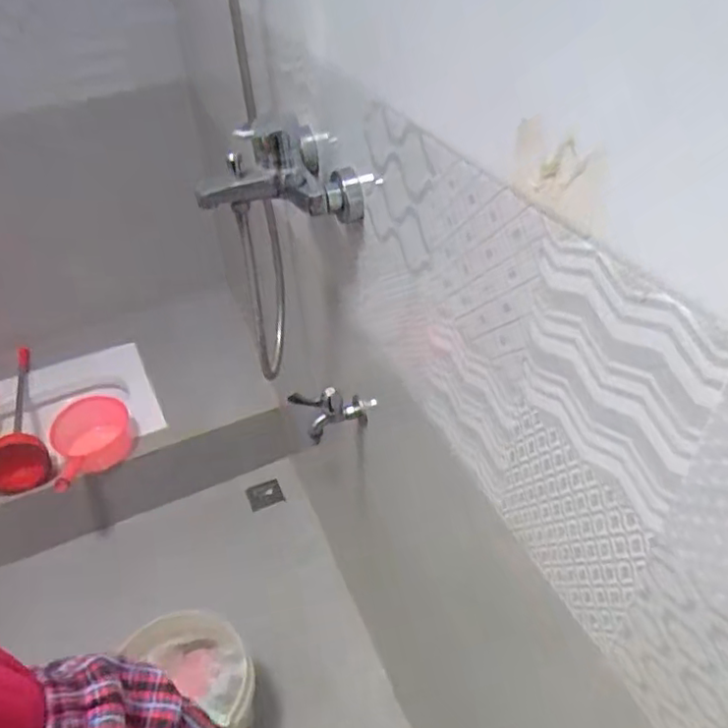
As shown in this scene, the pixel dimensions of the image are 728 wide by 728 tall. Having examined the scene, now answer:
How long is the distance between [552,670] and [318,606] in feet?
1.938

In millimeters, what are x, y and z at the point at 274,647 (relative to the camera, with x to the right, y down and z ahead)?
(-232, 734, 1616)

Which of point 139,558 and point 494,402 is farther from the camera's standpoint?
point 139,558

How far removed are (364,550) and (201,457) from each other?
0.499 metres

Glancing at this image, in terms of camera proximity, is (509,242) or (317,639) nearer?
(509,242)

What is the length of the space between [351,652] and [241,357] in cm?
90.9

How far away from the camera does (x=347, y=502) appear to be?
1.675m

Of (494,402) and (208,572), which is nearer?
(494,402)

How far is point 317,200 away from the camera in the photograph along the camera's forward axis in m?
0.703

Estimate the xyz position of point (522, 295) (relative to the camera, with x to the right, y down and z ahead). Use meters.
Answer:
(0.114, -0.050, 0.456)

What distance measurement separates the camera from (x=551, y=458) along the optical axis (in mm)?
482

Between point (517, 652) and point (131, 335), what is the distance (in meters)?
1.454

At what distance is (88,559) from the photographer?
1.597 metres

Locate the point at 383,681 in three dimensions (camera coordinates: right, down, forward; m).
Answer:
(0.048, 0.788, 1.559)

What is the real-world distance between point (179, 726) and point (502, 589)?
133.4cm

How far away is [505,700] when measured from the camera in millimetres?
1483

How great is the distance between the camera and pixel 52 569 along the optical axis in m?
1.573

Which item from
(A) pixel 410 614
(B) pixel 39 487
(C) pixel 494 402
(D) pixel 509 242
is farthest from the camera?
(A) pixel 410 614

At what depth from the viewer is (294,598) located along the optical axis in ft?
5.469

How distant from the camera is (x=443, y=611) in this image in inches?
62.50

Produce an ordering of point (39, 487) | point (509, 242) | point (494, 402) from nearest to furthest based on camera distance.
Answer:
1. point (509, 242)
2. point (494, 402)
3. point (39, 487)

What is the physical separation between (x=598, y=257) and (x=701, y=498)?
0.482 feet

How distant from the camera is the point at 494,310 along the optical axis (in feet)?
1.639
